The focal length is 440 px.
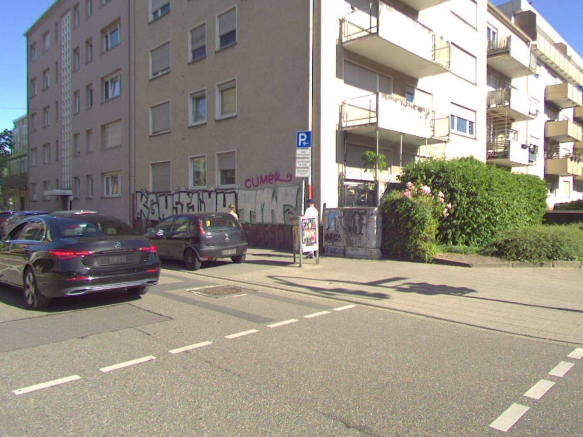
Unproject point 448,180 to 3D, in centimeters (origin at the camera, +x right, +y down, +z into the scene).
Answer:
(445, -103, 1205)

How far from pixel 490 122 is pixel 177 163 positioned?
1763cm

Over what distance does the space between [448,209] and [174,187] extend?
13241mm

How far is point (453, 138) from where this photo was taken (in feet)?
66.0

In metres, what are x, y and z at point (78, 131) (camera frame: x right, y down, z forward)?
(-13.83, -5.52, 29.23)

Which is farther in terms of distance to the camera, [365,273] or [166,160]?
[166,160]

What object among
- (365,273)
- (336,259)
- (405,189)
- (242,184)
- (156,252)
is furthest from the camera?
(242,184)

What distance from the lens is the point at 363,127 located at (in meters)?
13.8

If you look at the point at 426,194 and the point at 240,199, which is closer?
the point at 426,194

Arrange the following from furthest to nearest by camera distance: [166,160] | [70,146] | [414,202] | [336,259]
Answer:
[70,146] > [166,160] > [336,259] > [414,202]

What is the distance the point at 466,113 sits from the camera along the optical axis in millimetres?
21337

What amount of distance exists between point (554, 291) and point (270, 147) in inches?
408

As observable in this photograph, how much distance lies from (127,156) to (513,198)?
19.0m

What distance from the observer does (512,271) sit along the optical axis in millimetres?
9773

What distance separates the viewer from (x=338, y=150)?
14391 millimetres

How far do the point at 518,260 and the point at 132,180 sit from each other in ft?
63.0

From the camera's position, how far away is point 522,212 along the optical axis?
14068 millimetres

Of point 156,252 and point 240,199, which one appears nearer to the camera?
point 156,252

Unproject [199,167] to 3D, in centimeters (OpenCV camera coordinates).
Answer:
(-399, -216, 1925)

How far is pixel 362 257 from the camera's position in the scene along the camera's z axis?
12276 millimetres

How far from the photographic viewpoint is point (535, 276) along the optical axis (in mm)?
9133

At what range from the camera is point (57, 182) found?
3276 cm

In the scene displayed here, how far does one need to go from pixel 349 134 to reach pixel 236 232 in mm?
5613
